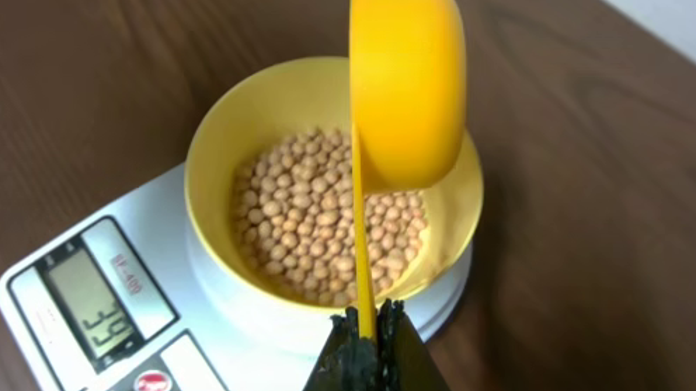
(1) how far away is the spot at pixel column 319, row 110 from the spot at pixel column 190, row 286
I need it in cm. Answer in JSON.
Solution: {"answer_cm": 10.6}
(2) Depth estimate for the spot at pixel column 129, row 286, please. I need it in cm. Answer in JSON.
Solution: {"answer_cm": 21.6}
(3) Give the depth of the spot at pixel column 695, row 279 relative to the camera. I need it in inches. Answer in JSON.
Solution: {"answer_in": 10.6}
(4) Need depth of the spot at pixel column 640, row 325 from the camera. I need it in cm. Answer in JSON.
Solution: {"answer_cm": 25.2}
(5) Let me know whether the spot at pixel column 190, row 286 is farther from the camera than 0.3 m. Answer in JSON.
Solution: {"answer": false}
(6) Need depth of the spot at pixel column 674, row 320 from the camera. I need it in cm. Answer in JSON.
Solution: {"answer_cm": 25.5}
